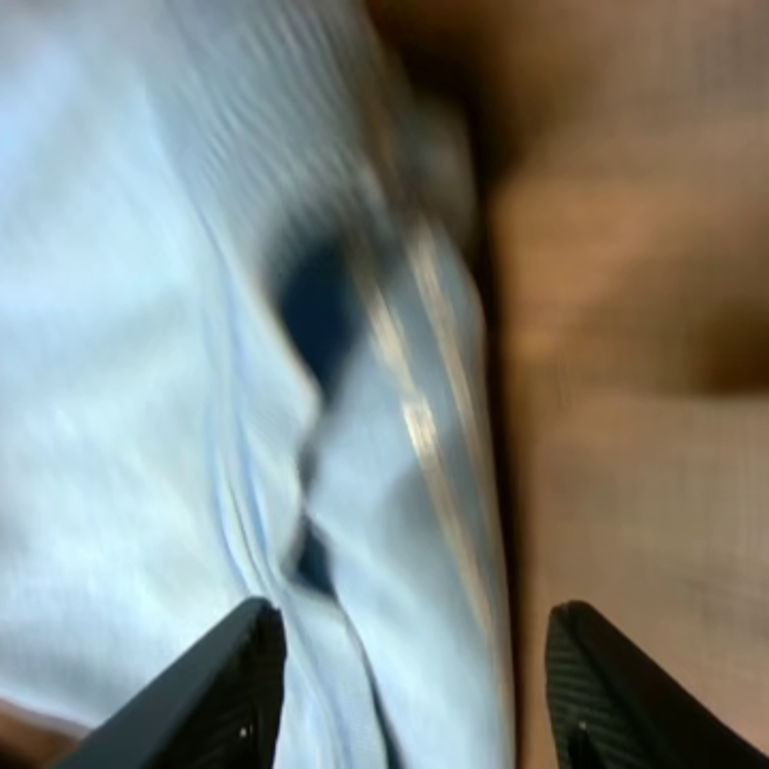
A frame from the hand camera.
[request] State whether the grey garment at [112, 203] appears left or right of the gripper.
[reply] left
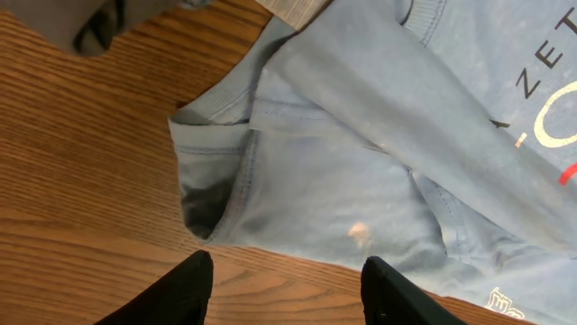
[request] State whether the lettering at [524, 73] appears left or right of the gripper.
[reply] right
